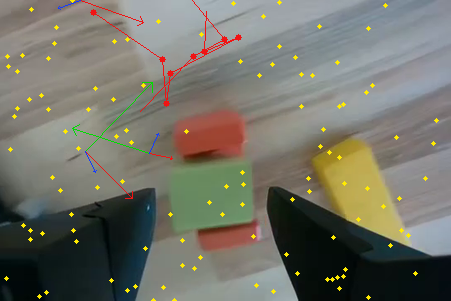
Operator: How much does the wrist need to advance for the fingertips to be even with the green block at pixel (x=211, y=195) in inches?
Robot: 0.4 inches
